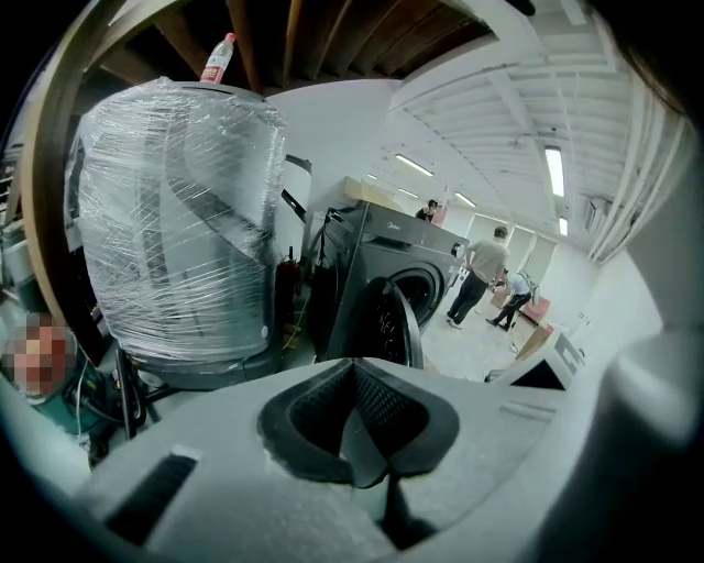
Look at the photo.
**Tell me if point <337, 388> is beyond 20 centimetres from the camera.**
No.

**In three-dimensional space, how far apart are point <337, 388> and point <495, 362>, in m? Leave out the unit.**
2.668

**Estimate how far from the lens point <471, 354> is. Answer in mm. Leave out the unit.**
1704

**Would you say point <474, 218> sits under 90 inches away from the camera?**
No.

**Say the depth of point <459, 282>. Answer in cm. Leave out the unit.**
333.9

